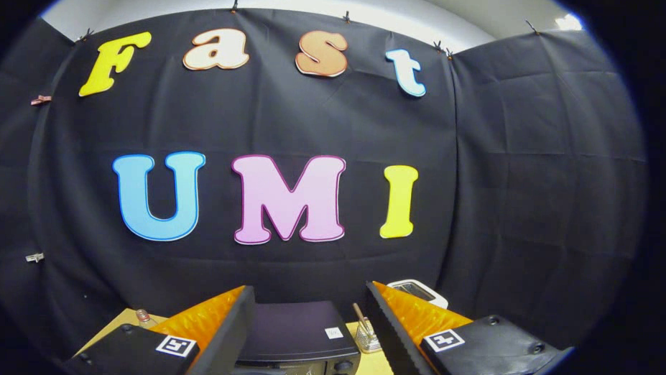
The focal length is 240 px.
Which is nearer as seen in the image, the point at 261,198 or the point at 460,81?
the point at 261,198

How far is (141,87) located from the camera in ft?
1.746

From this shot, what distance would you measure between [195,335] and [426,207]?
3.166 feet

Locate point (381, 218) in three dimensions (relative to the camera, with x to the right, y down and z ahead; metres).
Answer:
(0.182, 0.131, 0.851)

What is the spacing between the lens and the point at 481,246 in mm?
879

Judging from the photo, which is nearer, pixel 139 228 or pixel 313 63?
pixel 139 228

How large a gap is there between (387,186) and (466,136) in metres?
0.521

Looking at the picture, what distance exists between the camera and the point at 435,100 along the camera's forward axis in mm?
957

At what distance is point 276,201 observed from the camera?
0.720 m

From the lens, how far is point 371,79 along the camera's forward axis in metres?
0.846

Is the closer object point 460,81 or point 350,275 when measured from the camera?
point 350,275

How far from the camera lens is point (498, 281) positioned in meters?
0.776

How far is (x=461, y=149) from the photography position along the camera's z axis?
0.982 metres

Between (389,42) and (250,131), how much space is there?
0.817m

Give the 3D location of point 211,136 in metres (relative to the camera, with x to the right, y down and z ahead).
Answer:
(-0.373, -0.184, 0.648)

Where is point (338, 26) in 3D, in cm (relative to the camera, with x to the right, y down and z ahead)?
(4.9, -81.3, 80.0)

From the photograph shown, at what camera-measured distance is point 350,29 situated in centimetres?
81.9

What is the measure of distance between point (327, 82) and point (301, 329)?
0.869 meters

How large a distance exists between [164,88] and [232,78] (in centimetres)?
24.3

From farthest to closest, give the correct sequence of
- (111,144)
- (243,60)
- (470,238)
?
(470,238), (243,60), (111,144)

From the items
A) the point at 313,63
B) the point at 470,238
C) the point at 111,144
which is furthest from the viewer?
the point at 470,238

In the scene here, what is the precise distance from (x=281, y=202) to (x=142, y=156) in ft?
1.627

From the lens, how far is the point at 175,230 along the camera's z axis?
23.84 inches
